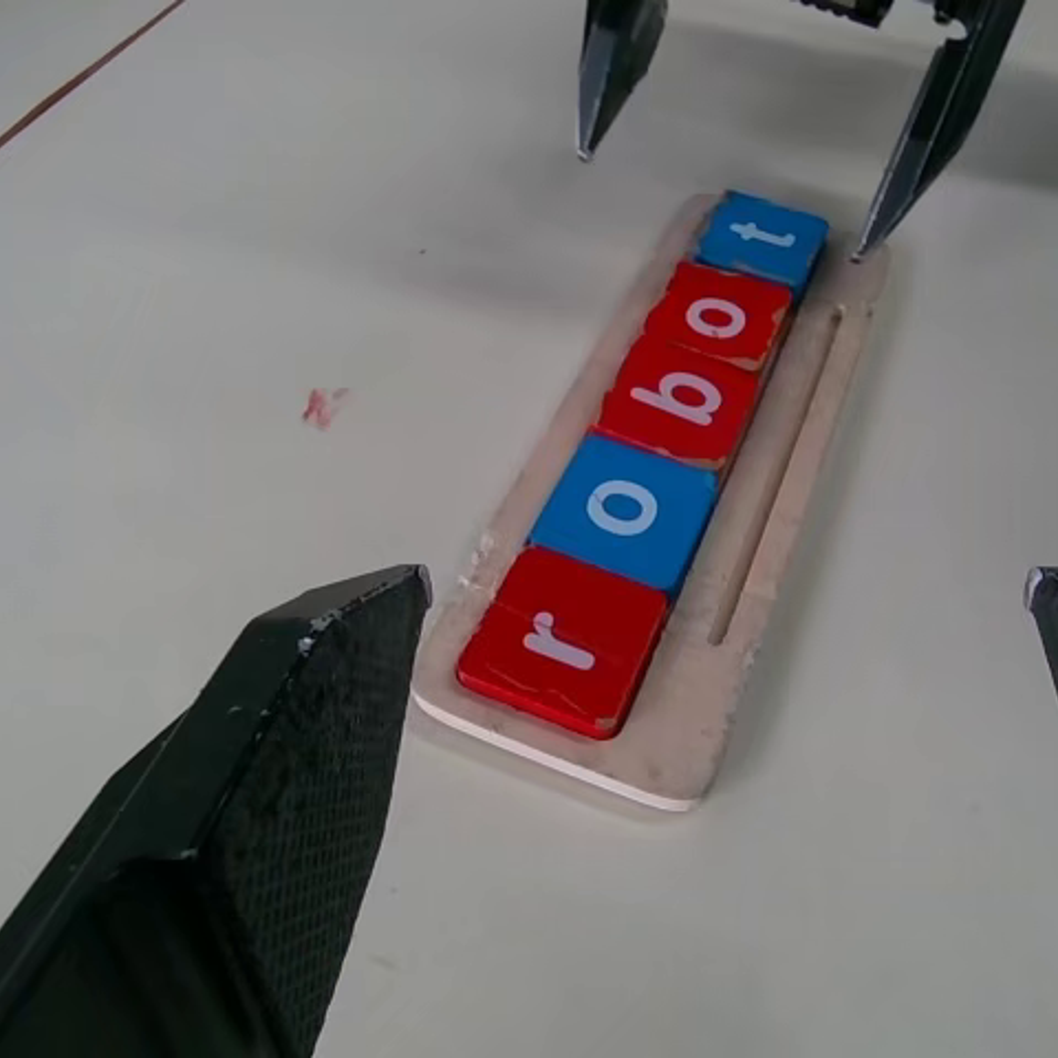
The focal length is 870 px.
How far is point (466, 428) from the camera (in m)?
0.199
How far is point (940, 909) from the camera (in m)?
0.147
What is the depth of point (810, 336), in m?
0.220
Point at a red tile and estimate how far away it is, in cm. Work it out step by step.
Location: (563, 644)
Opposite edges: (488, 610), (642, 671)
Apparent span = √((642 − 488)² + (671 − 610)²) = 166 px
Real span ≈ 3.1 cm
Depth = focal length × real span ÷ apparent span = 870 × 3.1 ÷ 166 = 16.2 cm
